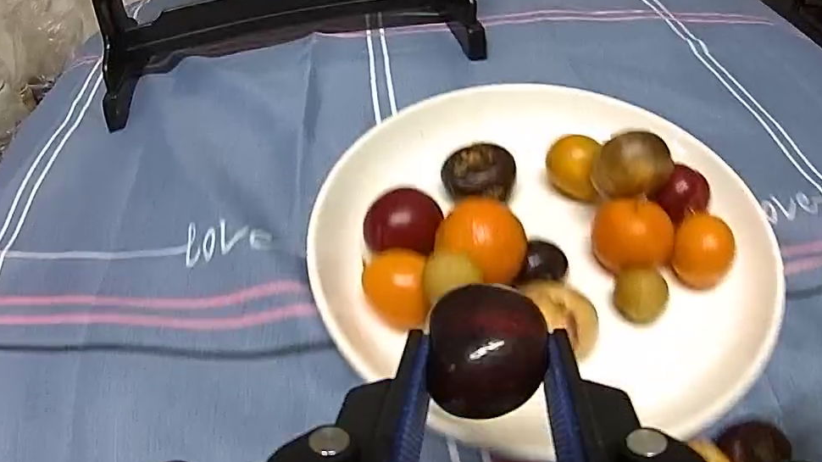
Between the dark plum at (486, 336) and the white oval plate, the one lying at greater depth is the white oval plate.
